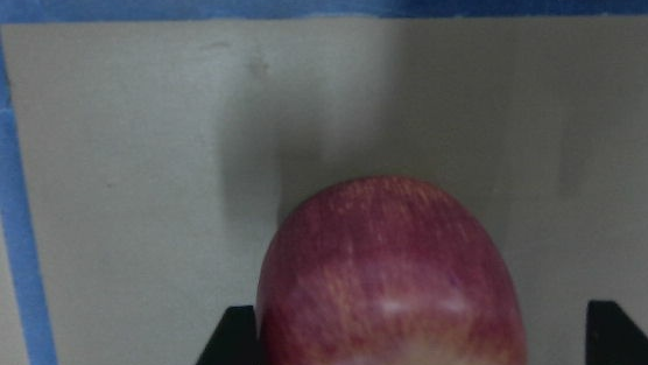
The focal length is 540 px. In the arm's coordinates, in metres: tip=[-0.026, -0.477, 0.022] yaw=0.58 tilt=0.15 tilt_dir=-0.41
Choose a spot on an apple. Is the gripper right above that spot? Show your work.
Apple: pixel (387, 300)
Where the gripper would land: (417, 315)
Offset right in the picture ≈ -0.012 m
Offset up in the picture ≈ 0.024 m
Picture right, in the arm's axes = (cos(yaw), sin(yaw)) = (cos(0.58), sin(0.58)) = (0.836, 0.548)
Picture up, in the arm's axes = (-sin(yaw), cos(yaw)) = (-0.548, 0.836)
Move = offset right × picture right + offset up × picture up = -0.012 × (0.836, 0.548) + 0.024 × (-0.548, 0.836) = (-0.023, 0.013) m
Target = tip + move = (-0.026, -0.477) + (-0.023, 0.013) = (-0.049, -0.464) m
Distance to move = √((-0.023)² + 0.013²) = 0.026 m
Lined up (within 0.02 m)? 0.026 ≥ 0.02, so no
